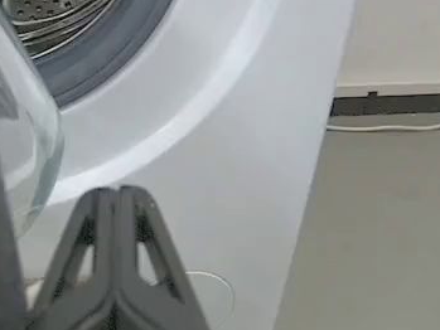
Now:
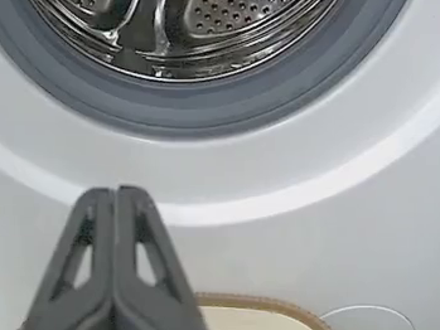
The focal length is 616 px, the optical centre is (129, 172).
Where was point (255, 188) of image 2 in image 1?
[64, 168]
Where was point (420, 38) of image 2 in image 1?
[200, 11]
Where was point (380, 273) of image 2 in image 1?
[193, 239]
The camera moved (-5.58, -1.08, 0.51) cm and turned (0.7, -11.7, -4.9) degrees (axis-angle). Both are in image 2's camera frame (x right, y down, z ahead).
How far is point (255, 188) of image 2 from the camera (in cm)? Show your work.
Match in image 1: (64, 168)
Lens distortion: small
With the camera's turn undone = (64, 168) rotated by (-0.7, 11.7, 4.9) degrees = (190, 175)
Shift in x = 190 - 255 = -65 px
Pixels from centre = 190 - 129 = 61 px
Depth = (focal length * move right - pixels from centre * move ahead) / shift = (616 * (-5.58) - 61 * 0.51) / (-65) = (-3437.28 - 31.11) / (-65) = -3468.39 / (-65) = 53.4 cm
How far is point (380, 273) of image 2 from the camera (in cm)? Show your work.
Match in image 1: (193, 239)
Lens distortion: small
With the camera's turn undone = (193, 239) rotated by (-0.7, 11.7, 4.9) degrees = (318, 261)
Shift in x = 318 - 380 = -62 px
Pixels from centre = 318 - 129 = 189 px
Depth = (focal length * move right - pixels from centre * move ahead) / shift = (616 * (-5.58) - 189 * 0.51) / (-62) = (-3437.28 - 96.39) / (-62) = -3533.67 / (-62) = 57.0 cm
